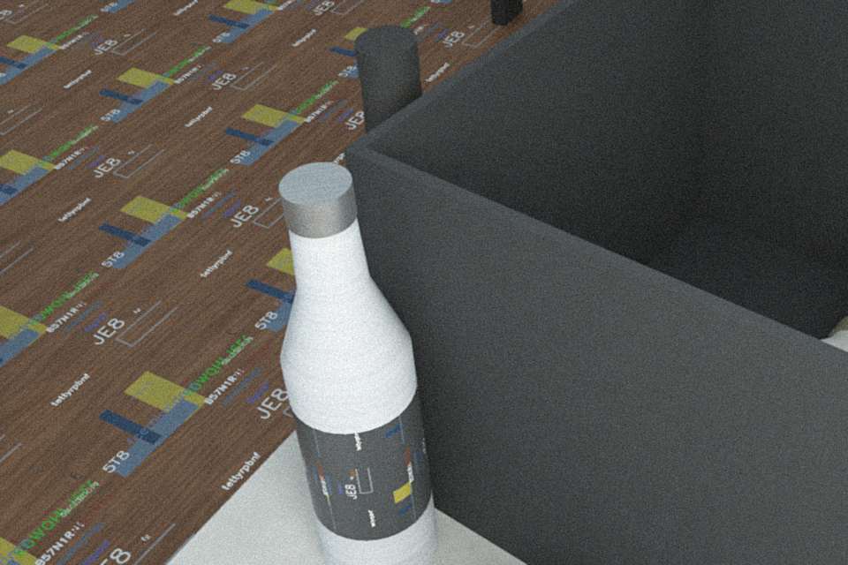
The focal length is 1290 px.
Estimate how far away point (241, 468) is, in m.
1.750
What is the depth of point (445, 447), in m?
0.642
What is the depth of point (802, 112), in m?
0.752
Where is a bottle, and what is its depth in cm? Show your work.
Position in the image: (352, 386)
Endpoints: (283, 376), (413, 357)
Span in pixels = sqrt((413 - 283)^2 + (376 - 357)^2) = 131 px
Physical span ≈ 5.8 cm
Depth = focal length * physical span / span in pixels = 1290 * 5.8 / 131 = 57.1 cm
